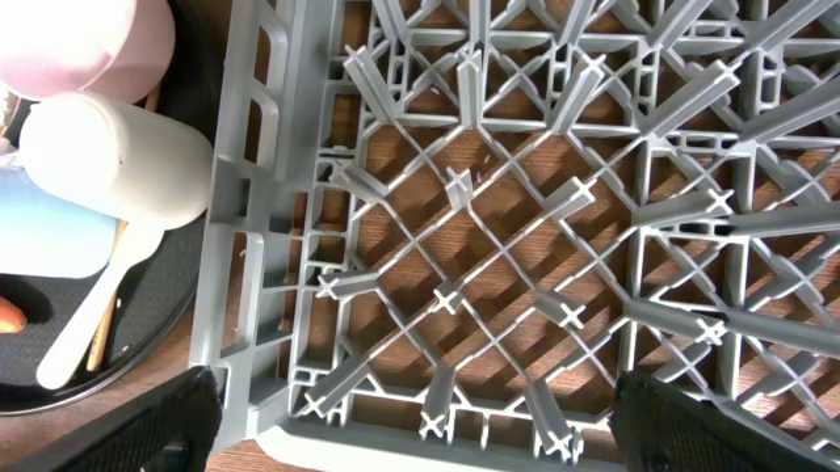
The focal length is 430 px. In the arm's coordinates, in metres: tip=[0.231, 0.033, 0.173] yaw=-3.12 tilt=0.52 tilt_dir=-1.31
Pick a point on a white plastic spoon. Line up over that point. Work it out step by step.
White plastic spoon: pixel (85, 329)
Spot straight below the gripper: (455, 310)
Error right in the picture: about -0.261 m
Error up in the picture: about -0.018 m
Picture right, in the arm's axes = (cos(yaw), sin(yaw)) = (cos(-3.12), sin(-3.12)) = (-1.000, -0.022)
Picture up, in the arm's axes = (-sin(yaw), cos(yaw)) = (0.022, -1.000)
Move = error right * picture right + error up * picture up = -0.261 * (-1.000, -0.022) + (-0.018) * (0.022, -1.000) = (0.261, 0.024) m
Target = tip + move = (0.231, 0.033) + (0.261, 0.024) = (0.492, 0.057) m
Length of the move = sqrt(0.261^2 + 0.024^2) = 0.262 m
Lined up to begin with (within 0.02 m)? 0.262 >= 0.02, so no
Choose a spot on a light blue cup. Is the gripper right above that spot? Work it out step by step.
Light blue cup: pixel (53, 236)
Spot straight below the gripper: (455, 310)
Error right in the picture: about -0.251 m
Error up in the picture: about 0.044 m
Picture right, in the arm's axes = (cos(yaw), sin(yaw)) = (cos(-3.12), sin(-3.12)) = (-1.000, -0.022)
Picture up, in the arm's axes = (-sin(yaw), cos(yaw)) = (0.022, -1.000)
Move = error right * picture right + error up * picture up = -0.251 * (-1.000, -0.022) + 0.044 * (0.022, -1.000) = (0.252, -0.038) m
Target = tip + move = (0.231, 0.033) + (0.252, -0.038) = (0.483, -0.005) m
Length of the move = sqrt(0.252^2 + (-0.038)^2) = 0.255 m
Lined up (within 0.02 m)? 0.255 >= 0.02, so no
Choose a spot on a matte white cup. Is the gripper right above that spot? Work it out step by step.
Matte white cup: pixel (112, 163)
Spot straight below the gripper: (455, 310)
Error right in the picture: about -0.173 m
Error up in the picture: about 0.080 m
Picture right, in the arm's axes = (cos(yaw), sin(yaw)) = (cos(-3.12), sin(-3.12)) = (-1.000, -0.022)
Picture up, in the arm's axes = (-sin(yaw), cos(yaw)) = (0.022, -1.000)
Move = error right * picture right + error up * picture up = -0.173 * (-1.000, -0.022) + 0.080 * (0.022, -1.000) = (0.175, -0.076) m
Target = tip + move = (0.231, 0.033) + (0.175, -0.076) = (0.406, -0.043) m
Length of the move = sqrt(0.175^2 + (-0.076)^2) = 0.191 m
Lined up (within 0.02 m)? 0.191 >= 0.02, so no
